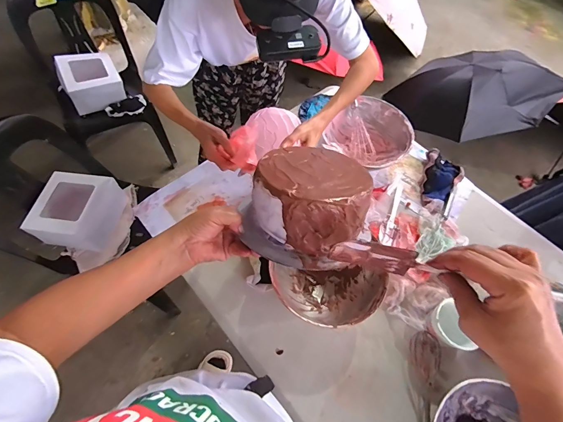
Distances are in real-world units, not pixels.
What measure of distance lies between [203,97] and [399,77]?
6.160ft

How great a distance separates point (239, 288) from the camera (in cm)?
72.5

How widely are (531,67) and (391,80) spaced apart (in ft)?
2.87

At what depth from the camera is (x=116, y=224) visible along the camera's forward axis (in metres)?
1.11

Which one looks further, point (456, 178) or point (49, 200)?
point (49, 200)

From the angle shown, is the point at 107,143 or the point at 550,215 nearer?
the point at 550,215

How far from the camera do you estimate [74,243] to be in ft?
3.30

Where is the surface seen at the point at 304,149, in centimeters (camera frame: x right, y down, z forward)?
(3.4, -9.3, 46.9)

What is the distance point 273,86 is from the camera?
1103 millimetres

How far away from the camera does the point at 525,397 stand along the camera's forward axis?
0.905 feet

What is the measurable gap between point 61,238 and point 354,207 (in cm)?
99.6

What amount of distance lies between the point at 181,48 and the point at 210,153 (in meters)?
0.26

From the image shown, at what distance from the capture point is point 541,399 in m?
0.27

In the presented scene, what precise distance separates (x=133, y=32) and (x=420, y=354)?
2.47 meters

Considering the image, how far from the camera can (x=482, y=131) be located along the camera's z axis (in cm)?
175.3

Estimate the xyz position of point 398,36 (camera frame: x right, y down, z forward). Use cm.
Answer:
(78.0, -116.5, 206.3)

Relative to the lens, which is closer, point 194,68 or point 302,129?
point 302,129

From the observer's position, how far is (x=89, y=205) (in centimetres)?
99.3

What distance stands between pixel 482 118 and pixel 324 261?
181.0 centimetres

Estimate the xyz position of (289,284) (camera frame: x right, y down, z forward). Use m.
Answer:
(0.017, 0.168, 0.732)

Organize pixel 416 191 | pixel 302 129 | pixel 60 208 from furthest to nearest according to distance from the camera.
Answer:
pixel 60 208 → pixel 416 191 → pixel 302 129

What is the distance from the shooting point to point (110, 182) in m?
1.02

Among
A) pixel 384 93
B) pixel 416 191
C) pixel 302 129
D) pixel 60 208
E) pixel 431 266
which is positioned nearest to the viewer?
pixel 431 266
